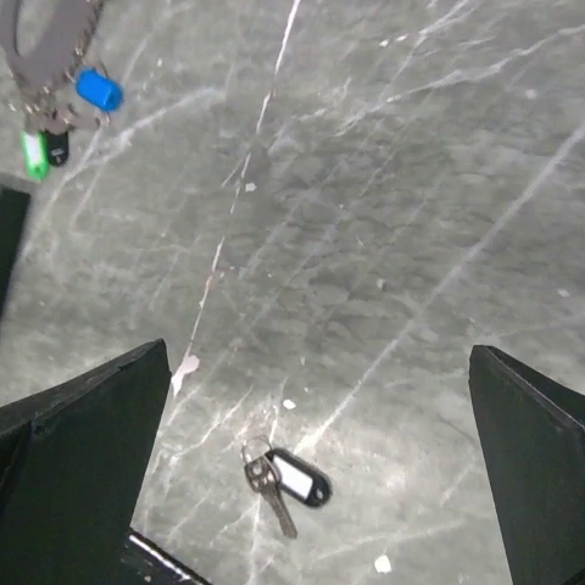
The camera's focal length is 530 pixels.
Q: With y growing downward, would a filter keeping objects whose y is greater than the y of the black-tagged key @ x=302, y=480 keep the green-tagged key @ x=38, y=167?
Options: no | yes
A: no
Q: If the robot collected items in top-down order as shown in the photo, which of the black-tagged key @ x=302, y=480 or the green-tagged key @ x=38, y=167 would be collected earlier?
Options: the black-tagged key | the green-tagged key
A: the green-tagged key
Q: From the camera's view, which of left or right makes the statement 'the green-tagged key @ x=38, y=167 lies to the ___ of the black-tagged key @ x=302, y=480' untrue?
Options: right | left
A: right
